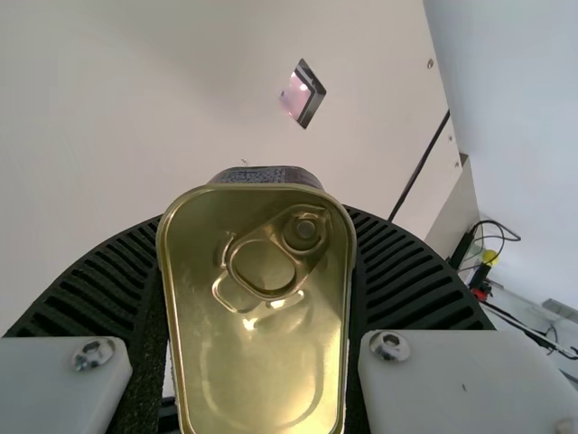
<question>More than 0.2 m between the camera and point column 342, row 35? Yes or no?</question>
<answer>yes</answer>
